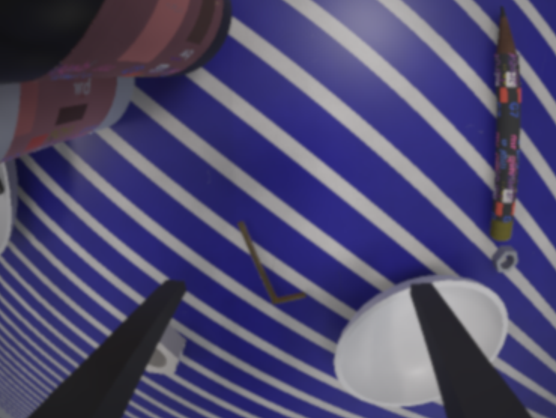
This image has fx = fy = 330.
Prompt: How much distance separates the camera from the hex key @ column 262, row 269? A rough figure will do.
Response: 16 cm.

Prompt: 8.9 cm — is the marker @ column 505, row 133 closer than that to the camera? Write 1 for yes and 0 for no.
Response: 0

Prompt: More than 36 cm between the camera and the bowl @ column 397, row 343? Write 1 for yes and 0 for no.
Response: 0

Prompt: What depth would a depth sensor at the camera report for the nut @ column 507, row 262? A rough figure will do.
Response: 15 cm.

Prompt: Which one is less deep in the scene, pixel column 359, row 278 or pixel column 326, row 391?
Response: Pixel column 359, row 278.

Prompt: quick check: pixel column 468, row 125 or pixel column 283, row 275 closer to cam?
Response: Pixel column 468, row 125.

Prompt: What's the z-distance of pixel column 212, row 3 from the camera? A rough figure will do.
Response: 10 cm.

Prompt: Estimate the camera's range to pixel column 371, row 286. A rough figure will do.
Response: 16 cm.

